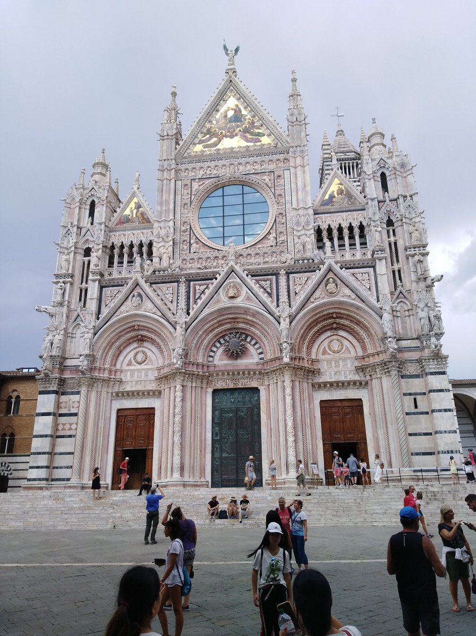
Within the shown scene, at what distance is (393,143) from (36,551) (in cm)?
2596

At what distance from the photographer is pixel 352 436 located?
22.6 m

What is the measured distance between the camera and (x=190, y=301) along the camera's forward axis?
2502 cm

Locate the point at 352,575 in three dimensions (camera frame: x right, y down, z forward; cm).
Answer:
(181, 409, 800)

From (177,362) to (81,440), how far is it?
18.3 ft

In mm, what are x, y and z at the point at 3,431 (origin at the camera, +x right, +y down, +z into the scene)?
(-14155, 6877, 30547)

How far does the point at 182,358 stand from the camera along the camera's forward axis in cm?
2314

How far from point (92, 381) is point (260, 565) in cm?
2019

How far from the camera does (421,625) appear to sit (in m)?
4.36

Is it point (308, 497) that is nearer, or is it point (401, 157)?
point (308, 497)

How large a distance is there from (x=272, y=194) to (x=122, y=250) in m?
8.75

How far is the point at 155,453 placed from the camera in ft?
75.9

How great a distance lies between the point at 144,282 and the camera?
25.5 m

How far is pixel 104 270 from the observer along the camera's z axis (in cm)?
2695

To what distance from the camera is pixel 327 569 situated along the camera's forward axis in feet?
28.0

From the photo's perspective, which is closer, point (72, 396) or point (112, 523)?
point (112, 523)

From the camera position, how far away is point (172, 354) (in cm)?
2409

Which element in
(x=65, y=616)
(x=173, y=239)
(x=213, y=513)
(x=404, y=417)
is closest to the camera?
(x=65, y=616)

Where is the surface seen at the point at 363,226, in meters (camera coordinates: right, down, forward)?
(6.49, -4.71, 26.02)

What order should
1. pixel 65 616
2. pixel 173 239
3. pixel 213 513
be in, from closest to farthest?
pixel 65 616, pixel 213 513, pixel 173 239

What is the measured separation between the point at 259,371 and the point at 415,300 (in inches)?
314

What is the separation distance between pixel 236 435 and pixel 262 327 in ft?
17.0
